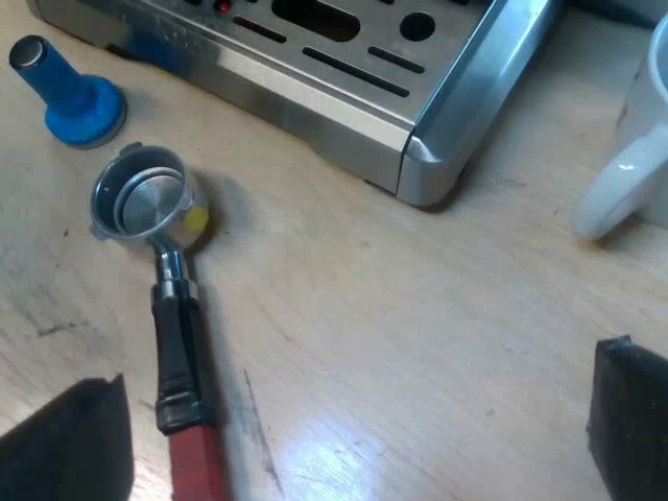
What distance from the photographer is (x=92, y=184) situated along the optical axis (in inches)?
16.22

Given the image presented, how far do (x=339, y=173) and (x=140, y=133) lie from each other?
0.452 ft

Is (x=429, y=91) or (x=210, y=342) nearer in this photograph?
(x=429, y=91)

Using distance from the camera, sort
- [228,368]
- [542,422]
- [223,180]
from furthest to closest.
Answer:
[223,180], [228,368], [542,422]

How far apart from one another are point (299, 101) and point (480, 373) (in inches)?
6.88

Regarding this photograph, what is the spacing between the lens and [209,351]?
0.363 m

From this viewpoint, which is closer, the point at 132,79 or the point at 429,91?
the point at 429,91

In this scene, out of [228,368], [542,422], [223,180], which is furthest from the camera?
[223,180]

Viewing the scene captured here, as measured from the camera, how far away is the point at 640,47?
0.385 m

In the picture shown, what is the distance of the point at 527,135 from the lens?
0.377 meters

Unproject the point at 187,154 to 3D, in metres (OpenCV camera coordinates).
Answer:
(-0.100, -0.069, 0.409)

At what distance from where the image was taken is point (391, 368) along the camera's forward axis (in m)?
0.343

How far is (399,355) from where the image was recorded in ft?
1.132

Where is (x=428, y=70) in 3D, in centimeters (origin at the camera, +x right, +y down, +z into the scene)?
(4.4, -10.0, 33.5)

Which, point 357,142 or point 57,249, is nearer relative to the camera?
point 357,142

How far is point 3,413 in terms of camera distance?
1.212 feet

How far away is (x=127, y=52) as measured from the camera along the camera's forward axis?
427 mm

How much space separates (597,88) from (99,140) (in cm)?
31.1

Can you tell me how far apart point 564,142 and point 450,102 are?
85 mm

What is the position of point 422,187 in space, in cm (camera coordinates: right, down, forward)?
(4.2, -4.0, 34.2)

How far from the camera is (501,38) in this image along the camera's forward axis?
1.113 feet

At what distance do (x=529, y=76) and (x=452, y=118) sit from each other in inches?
3.63

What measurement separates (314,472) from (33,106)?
12.25 inches
